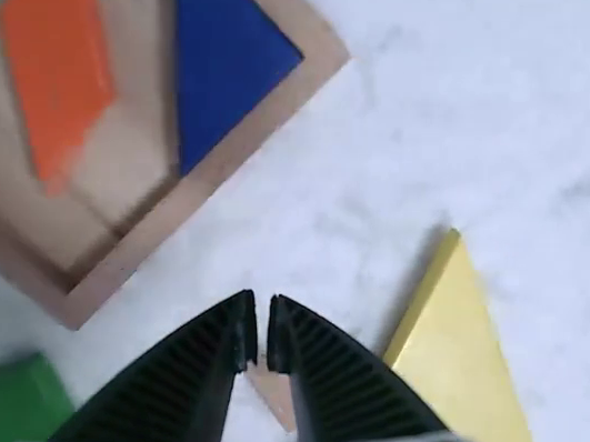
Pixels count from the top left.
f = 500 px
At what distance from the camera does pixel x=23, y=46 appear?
approx. 13.9 centimeters

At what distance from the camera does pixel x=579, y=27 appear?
approx. 14.1 centimeters

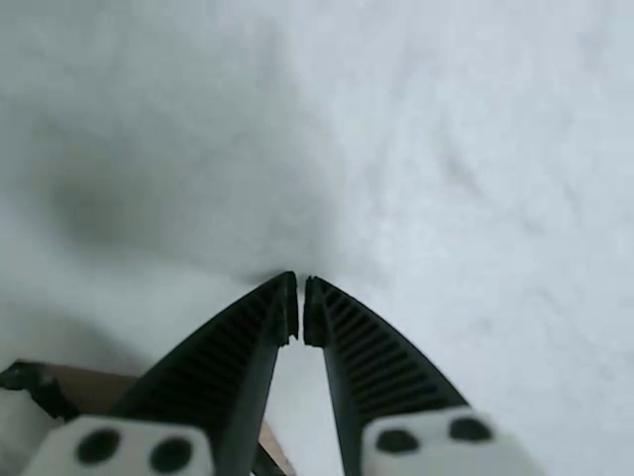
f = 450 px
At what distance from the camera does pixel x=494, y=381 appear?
approx. 13.5 centimeters

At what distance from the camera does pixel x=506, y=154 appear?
approx. 10.6 centimeters

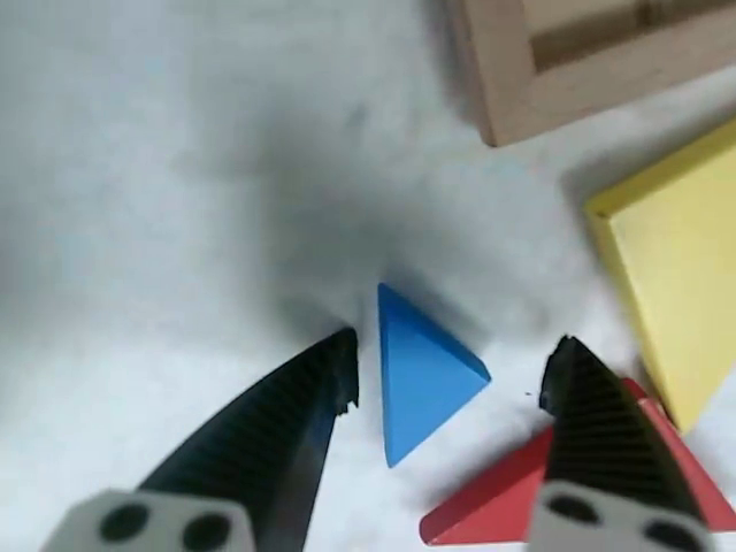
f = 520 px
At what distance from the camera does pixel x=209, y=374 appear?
approx. 11.6 centimeters

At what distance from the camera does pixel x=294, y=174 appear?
approx. 9.9 centimeters

